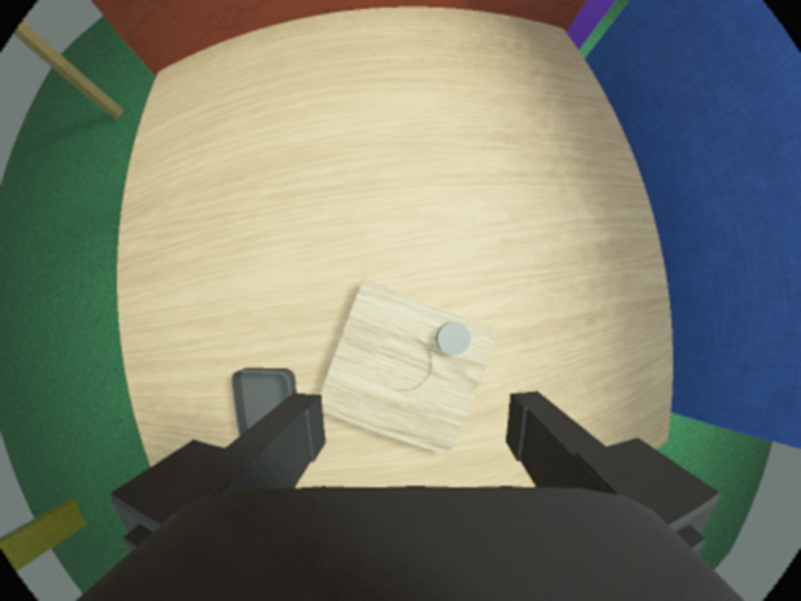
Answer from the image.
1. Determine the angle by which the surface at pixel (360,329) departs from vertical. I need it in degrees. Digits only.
90
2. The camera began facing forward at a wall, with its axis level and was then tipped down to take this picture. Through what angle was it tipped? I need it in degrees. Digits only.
86
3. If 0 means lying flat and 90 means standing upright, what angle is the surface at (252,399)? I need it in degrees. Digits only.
1
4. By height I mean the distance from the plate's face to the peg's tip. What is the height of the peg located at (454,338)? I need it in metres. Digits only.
0.01
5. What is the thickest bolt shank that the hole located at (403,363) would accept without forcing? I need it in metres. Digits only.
0.05
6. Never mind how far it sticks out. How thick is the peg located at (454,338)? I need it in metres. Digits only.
0.03
